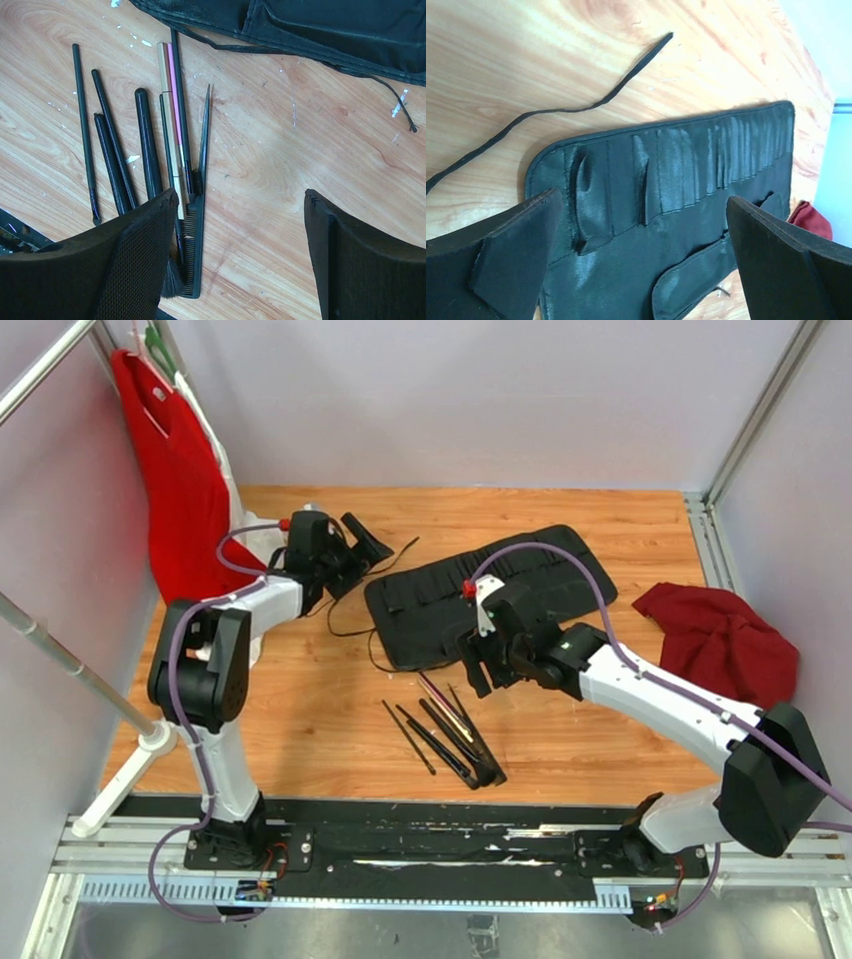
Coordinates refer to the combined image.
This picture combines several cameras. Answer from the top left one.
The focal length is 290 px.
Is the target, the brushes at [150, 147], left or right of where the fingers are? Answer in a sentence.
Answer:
To grasp the brushes at [150, 147], the jaws have to slide left.
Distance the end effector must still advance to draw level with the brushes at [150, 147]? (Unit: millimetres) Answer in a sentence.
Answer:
In the gripper's forward direction, the gap from the tips to the brushes at [150, 147] measures 87 millimetres.
